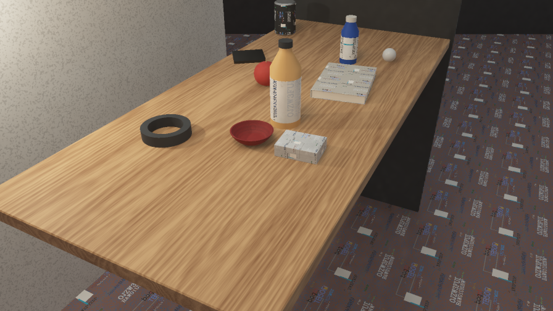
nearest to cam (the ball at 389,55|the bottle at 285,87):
bottle
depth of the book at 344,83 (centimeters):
115.1
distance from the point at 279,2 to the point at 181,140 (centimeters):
79.5
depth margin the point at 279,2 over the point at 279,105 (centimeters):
56.2
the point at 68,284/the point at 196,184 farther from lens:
point at 68,284
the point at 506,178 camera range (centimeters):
211.4
